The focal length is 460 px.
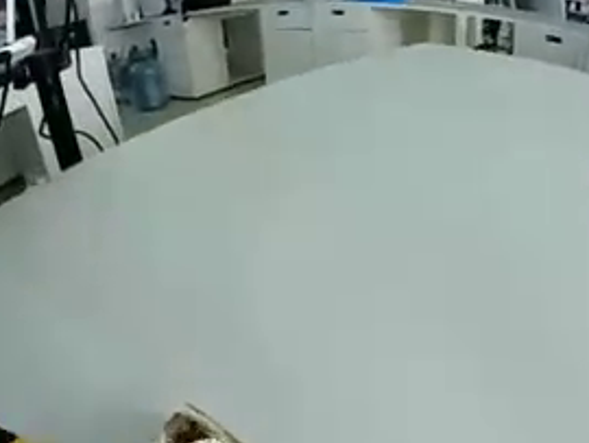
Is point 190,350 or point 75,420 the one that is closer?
point 75,420

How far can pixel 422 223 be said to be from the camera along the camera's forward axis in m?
0.26

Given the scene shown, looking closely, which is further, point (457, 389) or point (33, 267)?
point (33, 267)

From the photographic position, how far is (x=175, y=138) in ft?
1.43

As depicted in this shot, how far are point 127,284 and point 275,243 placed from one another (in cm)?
8.3

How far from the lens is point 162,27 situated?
10.669ft

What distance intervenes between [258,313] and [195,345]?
33mm

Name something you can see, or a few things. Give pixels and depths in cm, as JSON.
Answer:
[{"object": "white table", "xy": [478, 223], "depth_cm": 25.4}]

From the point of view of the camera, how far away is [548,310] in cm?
18.5

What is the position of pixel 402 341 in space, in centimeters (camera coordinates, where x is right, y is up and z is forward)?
(4.4, -4.8, 17.9)

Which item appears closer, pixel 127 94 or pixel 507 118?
pixel 507 118

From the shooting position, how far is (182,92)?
340.4cm

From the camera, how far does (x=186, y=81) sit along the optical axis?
3343mm

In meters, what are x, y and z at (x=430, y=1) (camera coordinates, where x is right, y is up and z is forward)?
(0.816, 1.396, 2.529)

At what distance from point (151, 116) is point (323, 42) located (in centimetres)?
138.4

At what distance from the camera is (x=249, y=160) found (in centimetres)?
36.4

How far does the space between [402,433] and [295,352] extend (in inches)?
2.20

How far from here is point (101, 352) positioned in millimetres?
188
